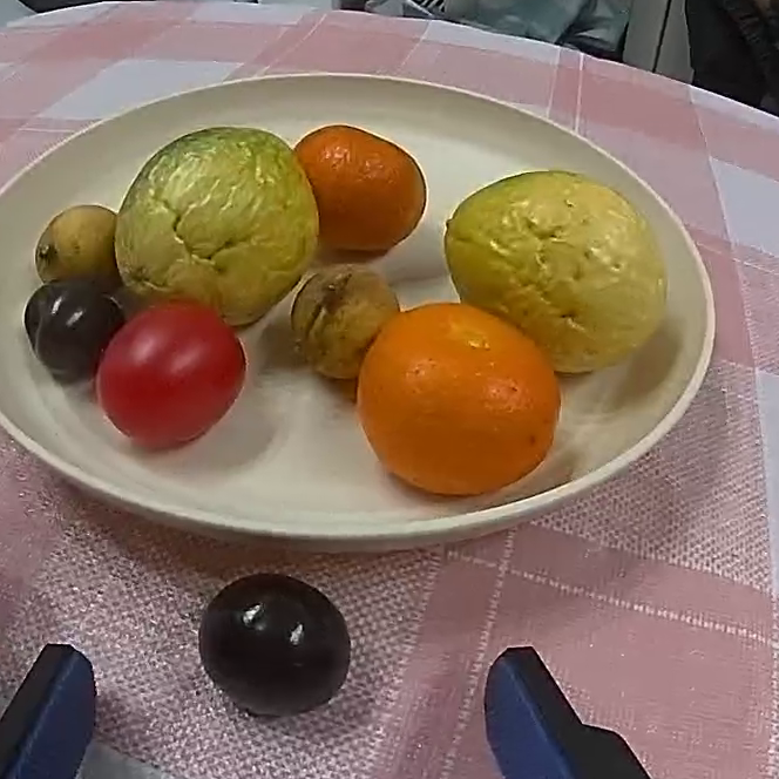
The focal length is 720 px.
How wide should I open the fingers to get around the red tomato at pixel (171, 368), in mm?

roughly 30 mm

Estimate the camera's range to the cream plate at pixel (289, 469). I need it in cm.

roughly 15.2 cm

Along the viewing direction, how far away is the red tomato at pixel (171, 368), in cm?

roughly 13.9 cm

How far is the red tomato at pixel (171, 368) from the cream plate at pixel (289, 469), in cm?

roughly 3.3 cm

